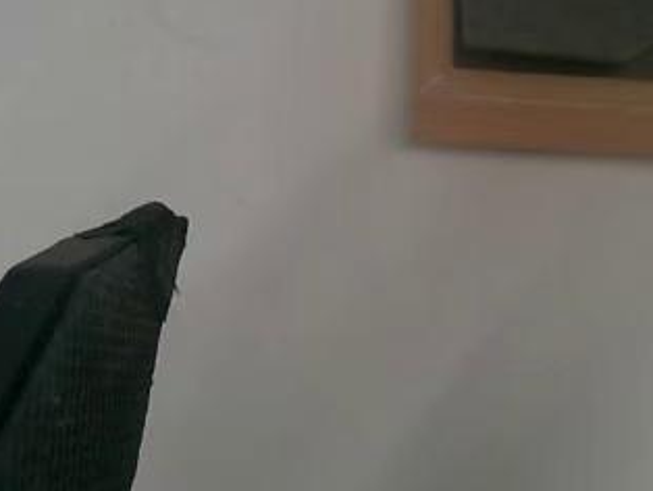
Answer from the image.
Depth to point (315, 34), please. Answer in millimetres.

around 228 millimetres

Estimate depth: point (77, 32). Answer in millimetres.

around 230 millimetres

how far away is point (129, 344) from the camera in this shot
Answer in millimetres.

around 88 millimetres

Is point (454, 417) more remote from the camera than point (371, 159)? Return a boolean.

false

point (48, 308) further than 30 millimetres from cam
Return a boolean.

true

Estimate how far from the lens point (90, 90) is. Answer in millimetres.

around 222 millimetres

